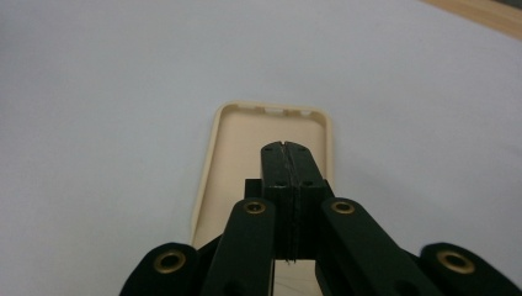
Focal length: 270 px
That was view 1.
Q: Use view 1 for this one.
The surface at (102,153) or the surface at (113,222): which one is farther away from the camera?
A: The surface at (102,153).
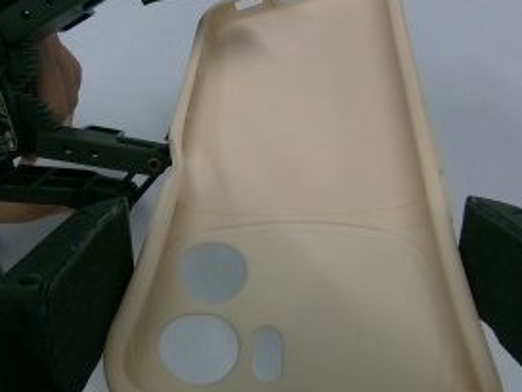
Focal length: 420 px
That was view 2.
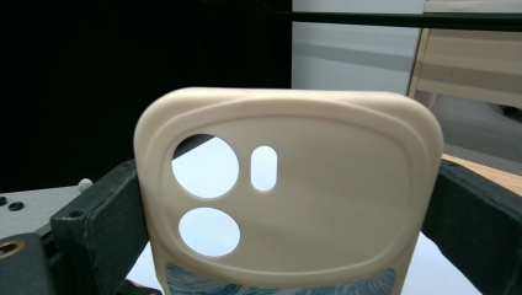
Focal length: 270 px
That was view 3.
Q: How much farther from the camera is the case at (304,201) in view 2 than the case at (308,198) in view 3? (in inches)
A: 1.8 inches.
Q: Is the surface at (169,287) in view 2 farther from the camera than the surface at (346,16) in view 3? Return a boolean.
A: False
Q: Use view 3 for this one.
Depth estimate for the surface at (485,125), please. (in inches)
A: Around 62.4 inches.
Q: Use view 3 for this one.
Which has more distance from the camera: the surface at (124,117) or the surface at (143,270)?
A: The surface at (124,117).
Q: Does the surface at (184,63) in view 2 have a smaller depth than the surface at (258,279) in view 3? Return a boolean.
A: False
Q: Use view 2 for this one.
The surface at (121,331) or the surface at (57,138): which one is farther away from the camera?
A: The surface at (57,138).
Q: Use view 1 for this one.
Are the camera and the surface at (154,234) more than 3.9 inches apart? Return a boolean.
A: True
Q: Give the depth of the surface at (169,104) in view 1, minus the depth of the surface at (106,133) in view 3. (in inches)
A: -33.1 inches.
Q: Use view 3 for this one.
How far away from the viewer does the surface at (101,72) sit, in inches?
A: Around 38.1 inches.
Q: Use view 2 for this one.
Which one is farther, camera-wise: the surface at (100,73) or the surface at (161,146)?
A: The surface at (100,73).
